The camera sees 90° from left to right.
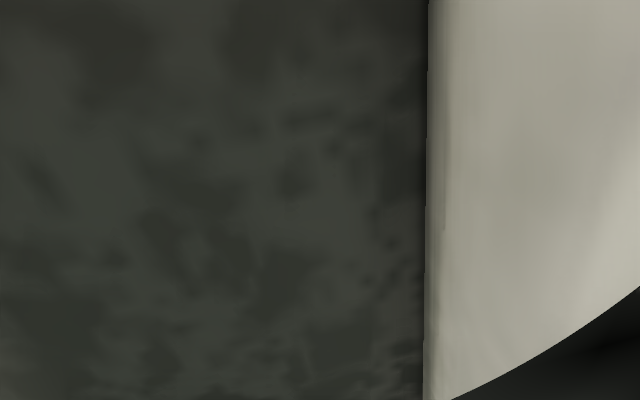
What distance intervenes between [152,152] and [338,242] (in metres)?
0.094

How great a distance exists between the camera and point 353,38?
118mm

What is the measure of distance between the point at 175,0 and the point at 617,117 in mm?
121

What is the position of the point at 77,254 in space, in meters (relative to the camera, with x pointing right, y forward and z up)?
(-0.107, 0.142, -0.024)

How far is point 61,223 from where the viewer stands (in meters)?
0.133

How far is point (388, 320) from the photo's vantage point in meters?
0.204

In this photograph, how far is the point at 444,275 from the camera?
6.29 inches

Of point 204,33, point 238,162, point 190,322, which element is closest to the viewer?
point 204,33

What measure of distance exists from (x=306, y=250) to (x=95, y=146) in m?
0.100

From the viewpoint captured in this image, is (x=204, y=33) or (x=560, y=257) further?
(x=204, y=33)

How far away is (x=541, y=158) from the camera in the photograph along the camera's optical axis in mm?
82

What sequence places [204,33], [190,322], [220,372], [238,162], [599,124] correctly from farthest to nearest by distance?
[220,372], [190,322], [238,162], [204,33], [599,124]

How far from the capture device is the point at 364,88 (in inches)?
5.04

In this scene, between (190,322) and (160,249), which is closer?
(160,249)

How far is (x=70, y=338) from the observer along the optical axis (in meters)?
0.165

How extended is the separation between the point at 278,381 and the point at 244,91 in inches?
7.39

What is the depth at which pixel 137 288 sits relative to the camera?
0.157 metres

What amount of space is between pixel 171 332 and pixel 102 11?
0.152 meters

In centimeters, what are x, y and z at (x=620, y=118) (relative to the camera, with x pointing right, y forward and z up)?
(5.6, 6.1, 1.5)

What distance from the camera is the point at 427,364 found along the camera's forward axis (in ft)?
0.740

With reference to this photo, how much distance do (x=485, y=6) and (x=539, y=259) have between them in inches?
2.83

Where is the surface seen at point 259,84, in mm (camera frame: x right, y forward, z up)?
(-23, 120, 43)

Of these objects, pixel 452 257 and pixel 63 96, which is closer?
pixel 63 96
